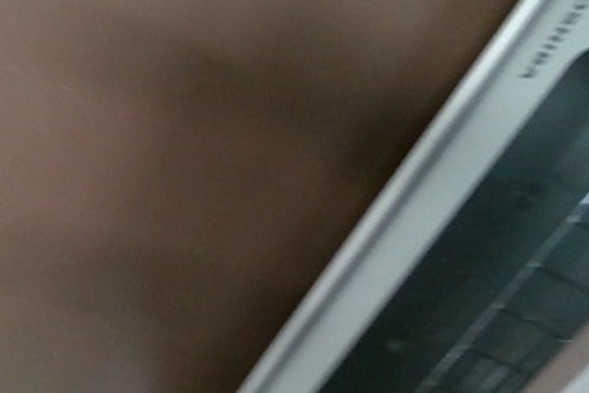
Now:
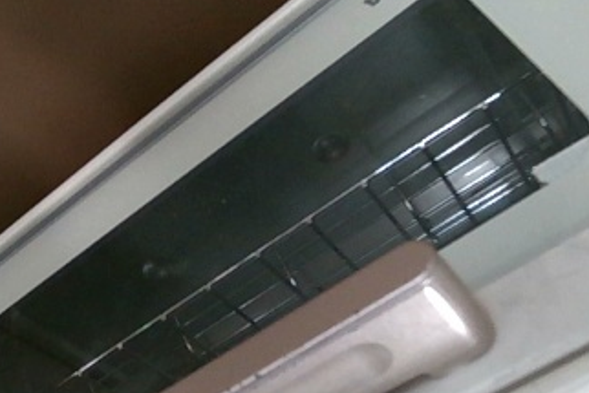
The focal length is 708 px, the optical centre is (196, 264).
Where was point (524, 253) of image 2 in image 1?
out of view
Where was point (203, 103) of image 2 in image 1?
[407, 197]
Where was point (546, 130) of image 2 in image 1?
out of view
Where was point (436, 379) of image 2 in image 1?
out of view
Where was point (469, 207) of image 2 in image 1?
out of view
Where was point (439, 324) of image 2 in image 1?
out of view
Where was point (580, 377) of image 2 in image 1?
out of view
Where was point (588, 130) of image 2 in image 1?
out of view
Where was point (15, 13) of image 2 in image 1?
[236, 178]
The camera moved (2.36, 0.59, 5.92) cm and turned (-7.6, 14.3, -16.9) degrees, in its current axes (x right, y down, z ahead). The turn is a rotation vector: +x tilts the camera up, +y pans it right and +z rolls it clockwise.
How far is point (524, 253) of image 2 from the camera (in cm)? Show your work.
In image 1: out of view, so can't triangulate
Estimated depth ≈ 15.1 cm
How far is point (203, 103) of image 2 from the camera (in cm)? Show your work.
In image 1: (407, 197)
Lens distortion: small
With the camera's turn undone = (407, 197) rotated by (7.6, -14.3, 16.9) degrees = (252, 144)
Parallax in x = 252 - 203 = 49 px
Pixels from centre = 252 - 196 = 56 px
Depth = (focal length · move right - pixels from centre · move ahead) / parallax = (708 · 2.36 - 56 · 5.92) / 49 = (1670.88 - 331.52) / 49 = 1339.36 / 49 = 27.3 cm
